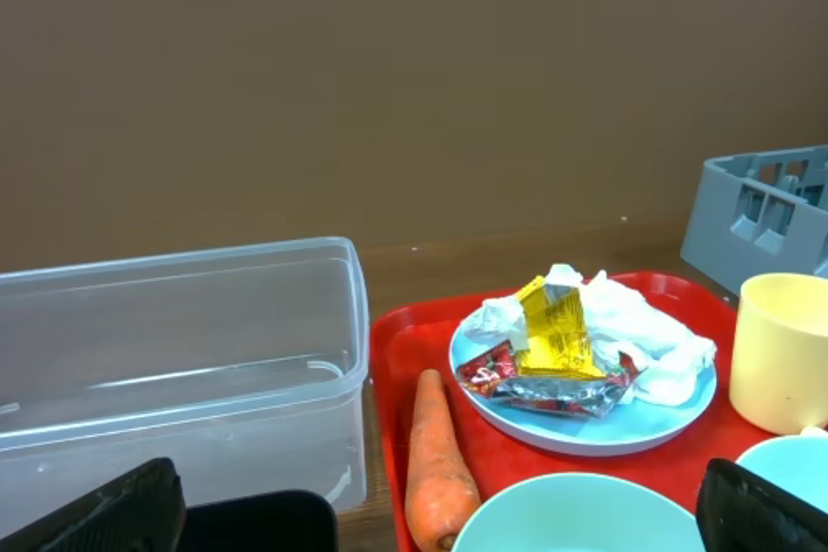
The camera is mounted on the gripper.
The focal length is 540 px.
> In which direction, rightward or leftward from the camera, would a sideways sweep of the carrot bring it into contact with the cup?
rightward
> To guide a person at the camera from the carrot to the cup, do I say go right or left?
right
